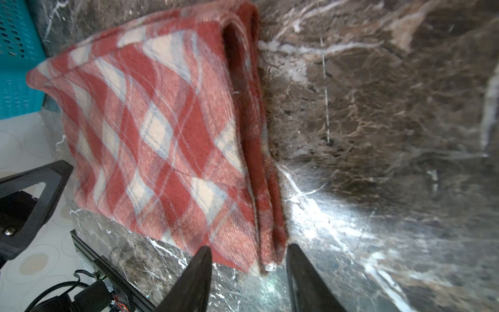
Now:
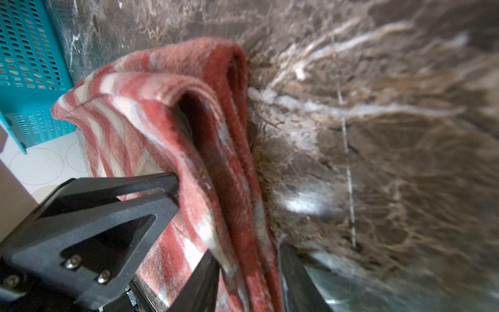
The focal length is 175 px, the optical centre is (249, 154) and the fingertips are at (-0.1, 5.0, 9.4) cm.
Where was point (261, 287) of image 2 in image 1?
[265, 187]
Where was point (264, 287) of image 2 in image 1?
[266, 188]
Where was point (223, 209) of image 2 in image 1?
[240, 124]
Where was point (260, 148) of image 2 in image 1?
[265, 87]
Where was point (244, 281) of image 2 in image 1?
[253, 182]
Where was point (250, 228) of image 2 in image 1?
[259, 140]
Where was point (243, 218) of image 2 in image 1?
[255, 131]
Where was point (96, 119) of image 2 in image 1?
[86, 85]
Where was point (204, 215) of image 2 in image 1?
[229, 120]
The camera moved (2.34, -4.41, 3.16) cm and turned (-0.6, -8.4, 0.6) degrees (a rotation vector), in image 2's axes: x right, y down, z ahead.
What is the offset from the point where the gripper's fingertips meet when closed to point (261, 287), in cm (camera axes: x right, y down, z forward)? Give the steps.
In image 1: (265, 187)
Lens distortion: small
With the camera's turn undone = (265, 187) rotated by (0.6, 8.4, -0.6) degrees = (292, 186)
Disparity in y = 186 - 287 = -101 px
Pixels from centre = 186 - 154 = 32 px
Depth = (focal length · move down - pixels from centre · move ahead) / disparity = (175 · (-4.41) - 32 · 3.16) / (-101) = (-771.75 - 101.12) / (-101) = -872.87 / (-101) = 8.6 cm
Right of the camera ≈ 0.6 cm
Down from the camera ≈ 6.2 cm
Offset = (right, down, depth) - fingertips = (0.6, 6.2, 8.6) - (-0.1, 5.0, 9.4) = (0.7, 1.2, -0.8) cm
Between the fingers? yes
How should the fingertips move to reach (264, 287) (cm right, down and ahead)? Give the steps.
In image 1: (266, 188)
Lens distortion: small
With the camera's turn undone = (266, 188) rotated by (0.6, 8.4, -0.6) degrees = (293, 187)
Disparity in y = 187 - 287 = -100 px
Pixels from centre = 187 - 154 = 33 px
Depth = (focal length · move down - pixels from centre · move ahead) / disparity = (175 · (-4.41) - 33 · 3.16) / (-100) = (-771.75 - 104.28) / (-100) = -876.03 / (-100) = 8.8 cm
Right of the camera ≈ 0.7 cm
Down from the camera ≈ 6.3 cm
Offset = (right, down, depth) - fingertips = (0.7, 6.3, 8.8) - (-0.1, 5.0, 9.4) = (0.8, 1.3, -0.6) cm
Between the fingers? yes
